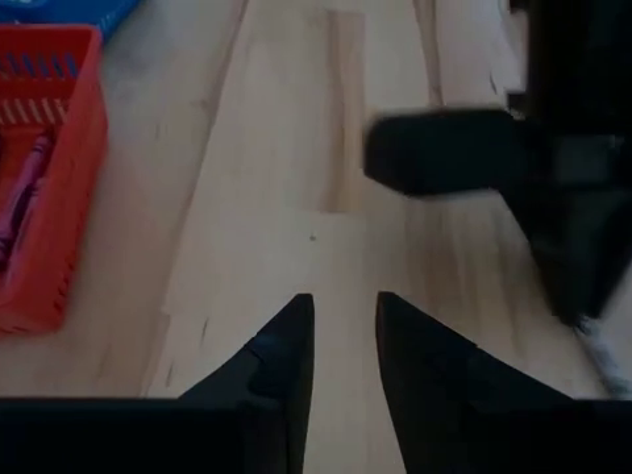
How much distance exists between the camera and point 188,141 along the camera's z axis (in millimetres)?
247

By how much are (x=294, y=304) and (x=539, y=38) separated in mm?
134

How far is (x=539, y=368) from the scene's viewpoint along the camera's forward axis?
0.189m

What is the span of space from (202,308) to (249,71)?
173 millimetres

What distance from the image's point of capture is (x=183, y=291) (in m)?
0.195

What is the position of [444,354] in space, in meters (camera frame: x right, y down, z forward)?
(0.021, 0.020, 0.072)

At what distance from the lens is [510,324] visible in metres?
0.200

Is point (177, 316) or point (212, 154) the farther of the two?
point (212, 154)

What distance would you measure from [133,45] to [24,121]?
3.90 inches

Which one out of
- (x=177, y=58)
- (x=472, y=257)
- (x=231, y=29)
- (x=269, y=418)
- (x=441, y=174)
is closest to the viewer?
(x=269, y=418)

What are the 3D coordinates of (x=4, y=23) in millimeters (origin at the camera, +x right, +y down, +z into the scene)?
(-165, -113, 220)

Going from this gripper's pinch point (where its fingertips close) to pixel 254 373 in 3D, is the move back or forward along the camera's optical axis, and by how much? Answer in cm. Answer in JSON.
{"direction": "back", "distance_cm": 4.5}

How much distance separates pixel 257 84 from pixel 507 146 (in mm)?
183

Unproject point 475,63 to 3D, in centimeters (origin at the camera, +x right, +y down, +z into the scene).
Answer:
(11.6, -12.6, 31.3)

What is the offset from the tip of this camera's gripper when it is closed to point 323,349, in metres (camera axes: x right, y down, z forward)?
(-0.005, 0.030, 0.076)

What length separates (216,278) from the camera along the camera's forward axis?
0.656 feet

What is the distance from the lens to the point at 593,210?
16.4 cm

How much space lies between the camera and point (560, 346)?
0.642 feet

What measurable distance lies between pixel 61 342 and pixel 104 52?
208 mm

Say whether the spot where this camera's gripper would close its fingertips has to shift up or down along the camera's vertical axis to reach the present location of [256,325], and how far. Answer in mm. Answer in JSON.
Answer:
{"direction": "down", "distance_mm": 20}

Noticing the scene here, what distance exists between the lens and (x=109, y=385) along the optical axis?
169 mm

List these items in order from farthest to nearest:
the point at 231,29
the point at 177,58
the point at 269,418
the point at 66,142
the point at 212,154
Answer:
the point at 231,29 > the point at 177,58 > the point at 212,154 > the point at 66,142 > the point at 269,418

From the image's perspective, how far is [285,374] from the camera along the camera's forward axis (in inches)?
2.56

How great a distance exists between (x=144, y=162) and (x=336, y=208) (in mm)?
110

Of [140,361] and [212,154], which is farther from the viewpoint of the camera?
[212,154]

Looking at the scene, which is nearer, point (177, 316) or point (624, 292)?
point (177, 316)

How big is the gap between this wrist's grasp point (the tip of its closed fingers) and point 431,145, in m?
0.066
